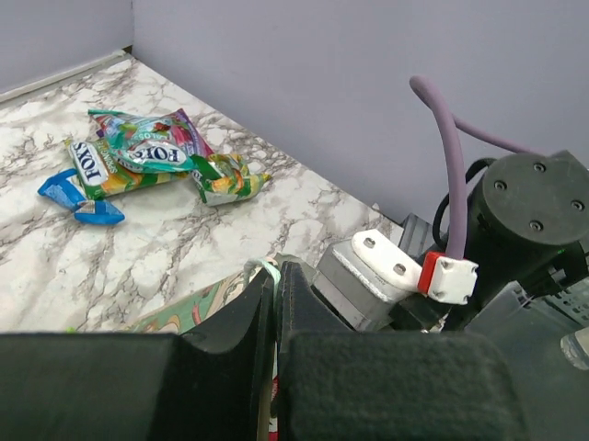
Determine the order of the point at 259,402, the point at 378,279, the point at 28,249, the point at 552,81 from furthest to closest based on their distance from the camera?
the point at 552,81, the point at 28,249, the point at 378,279, the point at 259,402

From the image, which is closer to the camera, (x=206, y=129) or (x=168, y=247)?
(x=168, y=247)

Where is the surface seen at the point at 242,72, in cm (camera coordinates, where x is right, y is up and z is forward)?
(-11.6, 32.0, 75.0)

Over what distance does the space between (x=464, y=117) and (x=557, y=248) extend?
0.517 m

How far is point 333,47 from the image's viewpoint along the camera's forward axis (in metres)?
0.645

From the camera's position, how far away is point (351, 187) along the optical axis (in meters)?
0.816

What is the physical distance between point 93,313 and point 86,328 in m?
0.020

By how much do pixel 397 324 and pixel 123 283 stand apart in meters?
0.435

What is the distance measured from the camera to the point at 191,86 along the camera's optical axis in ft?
2.707

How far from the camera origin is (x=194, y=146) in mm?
645

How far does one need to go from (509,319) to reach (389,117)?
46.9 centimetres

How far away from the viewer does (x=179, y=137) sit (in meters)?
0.641

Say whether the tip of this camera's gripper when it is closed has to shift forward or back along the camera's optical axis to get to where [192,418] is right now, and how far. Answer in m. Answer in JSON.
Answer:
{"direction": "back", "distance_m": 0.111}

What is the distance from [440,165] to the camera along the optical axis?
69.9 cm

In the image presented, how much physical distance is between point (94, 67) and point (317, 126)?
47.2 cm

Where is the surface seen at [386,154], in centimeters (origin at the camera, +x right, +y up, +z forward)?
(17.9, 14.3, 73.2)

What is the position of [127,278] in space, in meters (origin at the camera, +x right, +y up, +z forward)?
(-0.234, -0.074, 0.494)

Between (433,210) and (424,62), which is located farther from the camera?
(433,210)

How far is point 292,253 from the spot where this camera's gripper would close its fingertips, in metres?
0.477

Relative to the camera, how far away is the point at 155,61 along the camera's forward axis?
32.44 inches

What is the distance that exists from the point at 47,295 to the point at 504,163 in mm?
508

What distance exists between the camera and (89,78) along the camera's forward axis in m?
0.702

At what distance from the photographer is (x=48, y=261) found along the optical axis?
47.0 cm

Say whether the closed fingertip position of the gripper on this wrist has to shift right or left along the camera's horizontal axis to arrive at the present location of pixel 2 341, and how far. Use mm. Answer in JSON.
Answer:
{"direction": "left", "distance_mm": 20}

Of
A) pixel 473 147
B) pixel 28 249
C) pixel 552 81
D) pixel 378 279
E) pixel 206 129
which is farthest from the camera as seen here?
pixel 206 129

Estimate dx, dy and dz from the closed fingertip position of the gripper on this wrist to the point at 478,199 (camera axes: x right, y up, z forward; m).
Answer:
(0.104, 0.032, 0.044)

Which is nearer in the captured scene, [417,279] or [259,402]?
[259,402]
